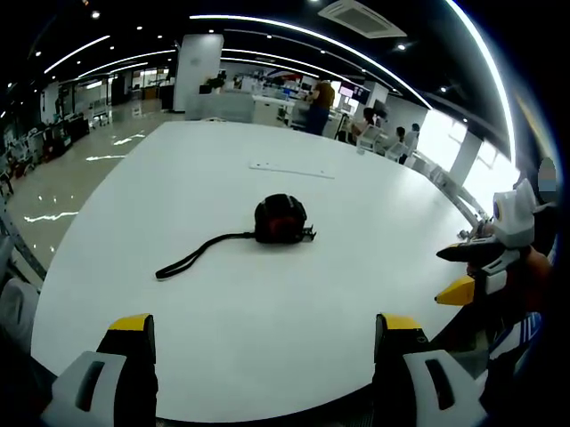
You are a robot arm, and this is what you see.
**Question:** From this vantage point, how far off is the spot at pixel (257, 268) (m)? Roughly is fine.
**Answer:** approximately 0.30 m

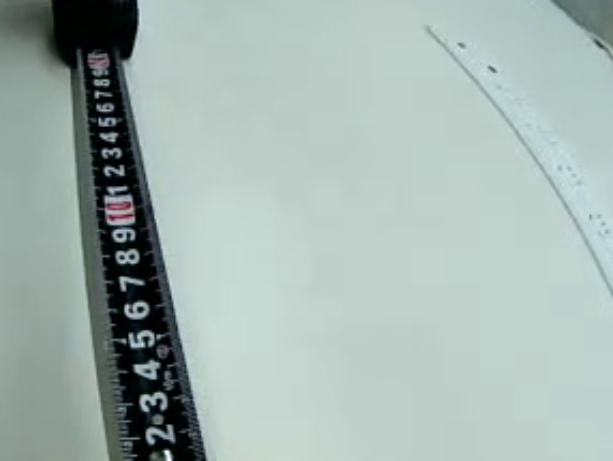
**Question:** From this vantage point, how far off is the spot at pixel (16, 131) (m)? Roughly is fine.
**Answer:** approximately 0.17 m

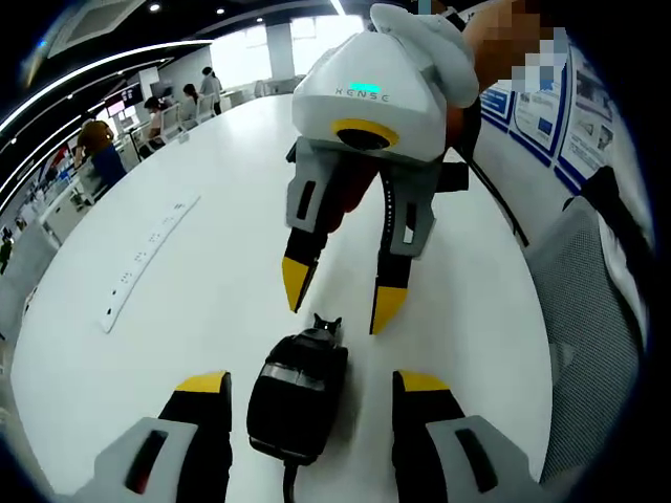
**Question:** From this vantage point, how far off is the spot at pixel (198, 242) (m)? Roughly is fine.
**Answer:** approximately 0.28 m

